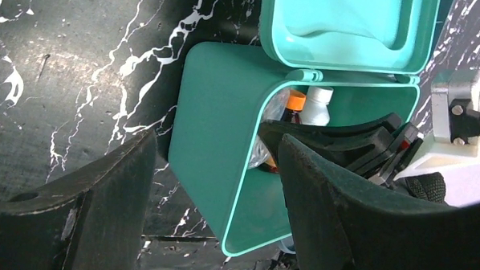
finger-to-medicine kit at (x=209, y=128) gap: 0.110 metres
